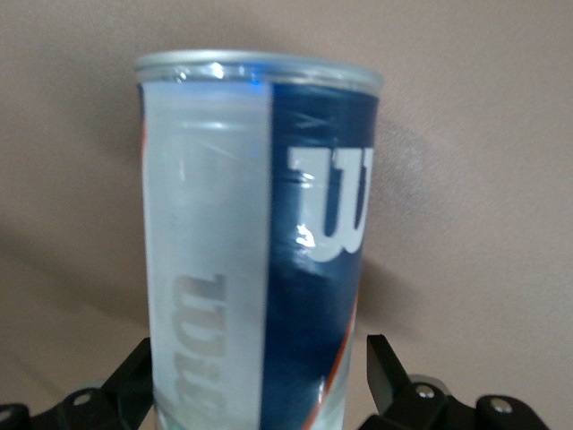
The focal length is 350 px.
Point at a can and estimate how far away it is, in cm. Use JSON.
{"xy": [260, 138], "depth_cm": 8.6}
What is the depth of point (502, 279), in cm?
15.8
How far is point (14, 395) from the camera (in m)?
0.183
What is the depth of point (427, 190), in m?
0.148
